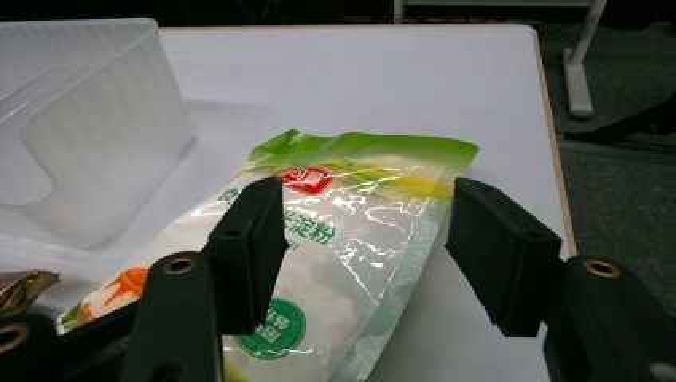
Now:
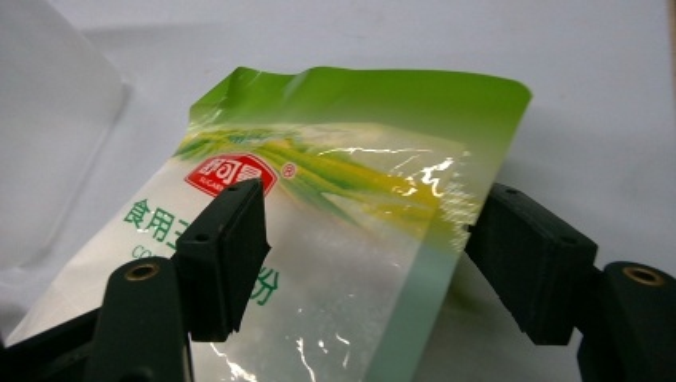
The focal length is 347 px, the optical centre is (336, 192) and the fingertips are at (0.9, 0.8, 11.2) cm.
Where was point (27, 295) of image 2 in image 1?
[90, 270]
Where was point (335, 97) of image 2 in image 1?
[362, 147]
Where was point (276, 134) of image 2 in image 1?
[328, 160]
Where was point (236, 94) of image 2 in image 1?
[287, 145]
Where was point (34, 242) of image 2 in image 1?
[100, 232]
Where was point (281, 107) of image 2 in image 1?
[322, 152]
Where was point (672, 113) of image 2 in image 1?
[553, 176]
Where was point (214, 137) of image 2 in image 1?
[274, 164]
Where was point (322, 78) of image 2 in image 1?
[352, 138]
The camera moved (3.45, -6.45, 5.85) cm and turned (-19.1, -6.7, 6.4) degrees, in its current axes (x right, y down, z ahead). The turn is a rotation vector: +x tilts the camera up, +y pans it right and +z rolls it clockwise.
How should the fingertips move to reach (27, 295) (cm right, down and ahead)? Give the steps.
Same point in image 1: (90, 270)
Lens distortion: small
With the camera's turn undone = (90, 270) rotated by (19.1, 6.7, -6.4) degrees = (155, 174)
Parallax in x = 155 − 27 = 128 px
Pixels from centre = 155 − 336 = -181 px
Depth = (focal length × move right − pixels from centre × move ahead) ÷ parallax = (347 × 3.45 − (-181) × 5.85) ÷ 128 = (1197.15 − (-1058.85)) ÷ 128 = 2256 ÷ 128 = 17.6 cm
Right of the camera = (x − centre x) × depth ÷ focal length = (27 − 336) × 17.6 ÷ 347 = -15.7 cm
Down from the camera = (y − centre y) × depth ÷ focal length = (295 − 192) × 17.6 ÷ 347 = 5.2 cm
From the fingertips = (right, down, depth) − fingertips = (-15.7, 5.2, 17.6) − (0.9, 0.8, 11.2) = (-16.6, 4.4, 6.4) cm
Between the fingers? no
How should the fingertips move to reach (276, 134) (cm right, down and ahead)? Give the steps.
Same point in image 1: (328, 160)
Lens distortion: small
With the camera's turn undone = (328, 160) rotated by (19.1, 6.7, -6.4) degrees = (359, 33)
Parallax in y = 33 − 134 = -101 px
Pixels from centre = 33 − 192 = -159 px
Depth = (focal length × move down − pixels from centre × move ahead) ÷ parallax = (347 × (-6.45) − (-159) × 5.85) ÷ (-101) = (-2238.15 − (-930.15)) ÷ (-101) = -1308 ÷ (-101) = 13.0 cm
Right of the camera = (x − centre x) × depth ÷ focal length = (276 − 336) × 13.0 ÷ 347 = -2.2 cm
Down from the camera = (y − centre y) × depth ÷ focal length = (134 − 192) × 13.0 ÷ 347 = -2.2 cm
From the fingertips = (right, down, depth) − fingertips = (-2.2, -2.2, 13.0) − (0.9, 0.8, 11.2) = (-3.1, -3.0, 1.8) cm
Between the fingers? no
